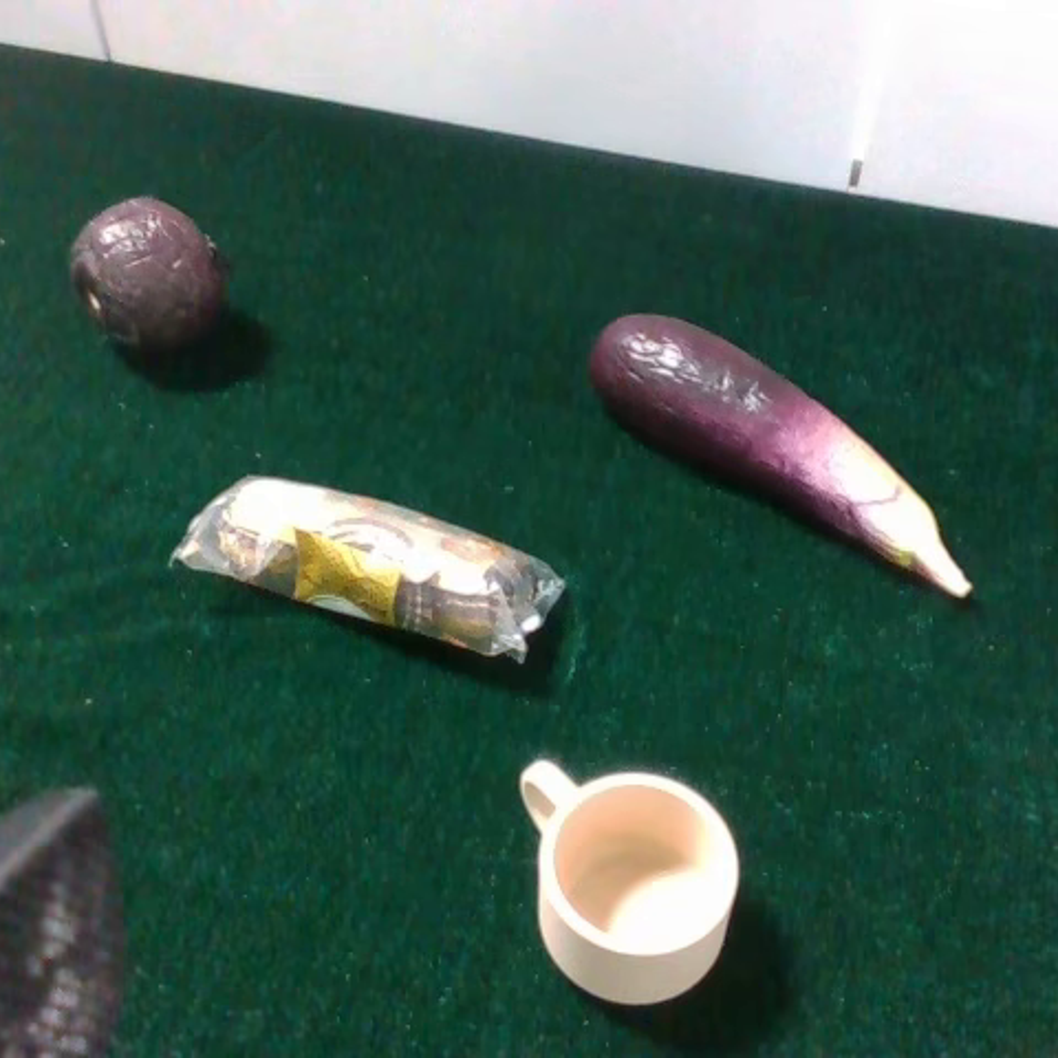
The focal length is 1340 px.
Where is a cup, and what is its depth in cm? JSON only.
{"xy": [638, 860], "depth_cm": 40.6}
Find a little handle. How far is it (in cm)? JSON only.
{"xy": [545, 787], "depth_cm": 39.4}
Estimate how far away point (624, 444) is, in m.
0.541
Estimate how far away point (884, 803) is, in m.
0.432
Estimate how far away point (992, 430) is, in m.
0.553
